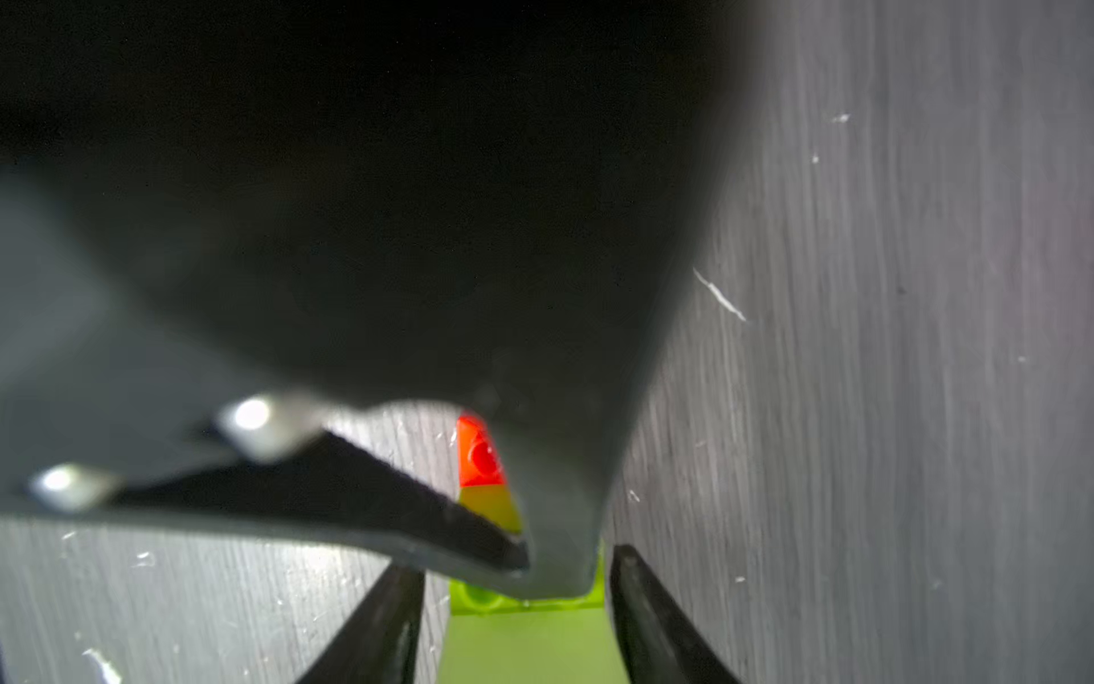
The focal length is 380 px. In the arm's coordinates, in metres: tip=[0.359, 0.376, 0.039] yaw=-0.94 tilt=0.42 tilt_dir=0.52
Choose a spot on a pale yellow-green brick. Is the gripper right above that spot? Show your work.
Pale yellow-green brick: pixel (526, 644)
Where the gripper would land: (533, 563)
Offset right in the image ≈ -0.002 m
Offset up in the image ≈ 0.003 m
Image right, in the arm's axes = (cos(yaw), sin(yaw)) = (cos(-0.94), sin(-0.94)) = (0.590, -0.808)
Image up, in the arm's axes = (-sin(yaw), cos(yaw)) = (0.808, 0.590)
Move = offset right × image right + offset up × image up = -0.002 × (0.590, -0.808) + 0.003 × (0.808, 0.590) = (0.001, 0.003) m
Goal = tip + move = (0.359, 0.376) + (0.001, 0.003) = (0.360, 0.379) m
Distance to move = √(0.001² + 0.003²) = 0.003 m
Lined up (within 0.02 m)? 0.003 < 0.02, so yes
